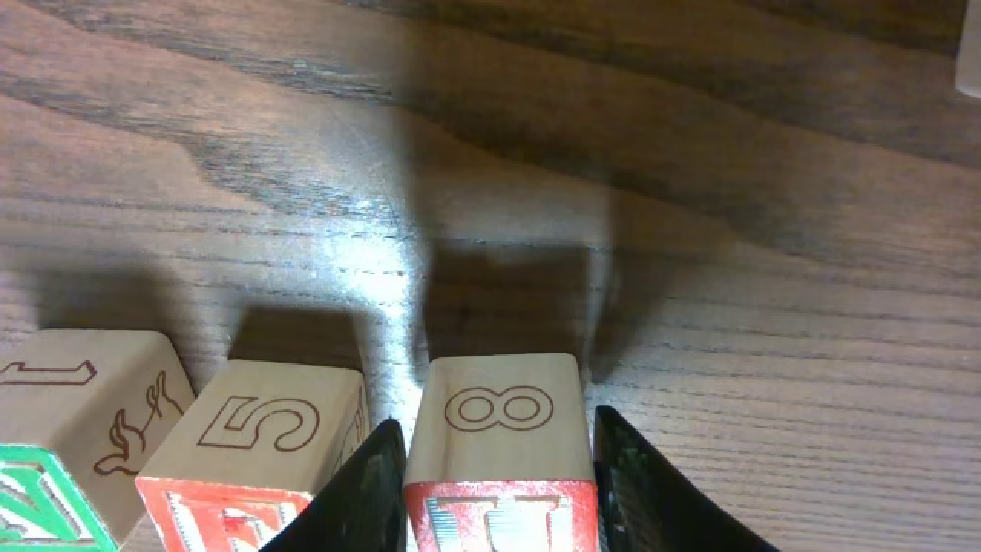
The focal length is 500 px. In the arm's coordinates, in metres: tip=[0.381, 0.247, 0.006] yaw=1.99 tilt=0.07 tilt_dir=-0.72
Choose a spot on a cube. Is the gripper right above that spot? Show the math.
Cube: at (97, 396)
Where the gripper would land: (484, 456)
Gap right in the picture ≈ -0.069 m
Gap up in the picture ≈ 0.015 m
Picture right, in the arm's axes = (cos(yaw), sin(yaw)) = (cos(1.99), sin(1.99)) = (-0.407, 0.913)
Picture up, in the arm's axes = (-sin(yaw), cos(yaw)) = (-0.913, -0.407)
Move = gap right × picture right + gap up × picture up = -0.069 × (-0.407, 0.913) + 0.015 × (-0.913, -0.407) = (0.014, -0.069) m
New position = tip + move = (0.381, 0.247) + (0.014, -0.069) = (0.395, 0.178) m
Distance to move = √(0.014² + (-0.069)²) = 0.070 m
Lined up (within 0.02 m)? 0.070 ≥ 0.02, so no
